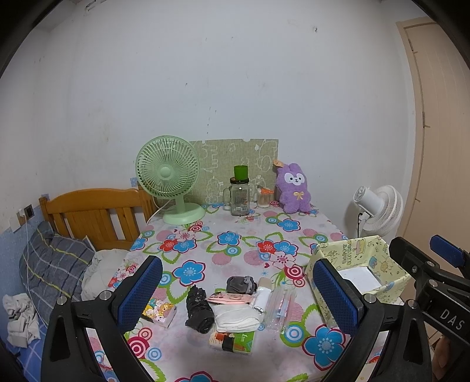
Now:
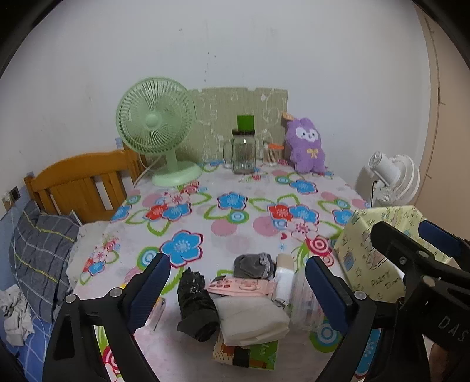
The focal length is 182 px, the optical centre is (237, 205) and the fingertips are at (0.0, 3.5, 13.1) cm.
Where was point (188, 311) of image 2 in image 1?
[193, 312]
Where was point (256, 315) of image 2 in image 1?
[238, 314]
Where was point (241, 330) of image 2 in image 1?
[227, 321]
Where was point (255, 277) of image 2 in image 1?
[241, 292]
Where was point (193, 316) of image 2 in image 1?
[196, 314]
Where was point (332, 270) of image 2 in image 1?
[303, 290]
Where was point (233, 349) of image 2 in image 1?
[223, 337]
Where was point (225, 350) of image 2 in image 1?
[217, 337]
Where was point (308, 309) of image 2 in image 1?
[278, 315]
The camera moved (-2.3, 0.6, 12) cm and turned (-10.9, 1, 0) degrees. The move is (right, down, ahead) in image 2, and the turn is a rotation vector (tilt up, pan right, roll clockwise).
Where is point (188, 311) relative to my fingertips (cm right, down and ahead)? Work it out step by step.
In image 1: (193, 312)
Lens distortion: too large to triangulate
Estimated depth ≈ 18.9 cm
Right of the camera ≈ -5.9 cm
Down from the camera ≈ 13.0 cm
Offset = (right, down, depth) - fingertips = (-5.9, 13.0, 18.9) - (0.0, 3.5, 13.1) = (-5.9, 9.5, 5.8) cm
If I closed now, would that point be between the fingertips? no
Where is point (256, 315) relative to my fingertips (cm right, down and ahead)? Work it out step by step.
In image 1: (238, 314)
Lens distortion: too large to triangulate
Estimated depth ≈ 17.3 cm
Right of the camera ≈ 2.1 cm
Down from the camera ≈ 12.2 cm
Offset = (right, down, depth) - fingertips = (2.1, 12.2, 17.3) - (0.0, 3.5, 13.1) = (2.1, 8.7, 4.2) cm
If I closed now, would that point be between the fingertips? no
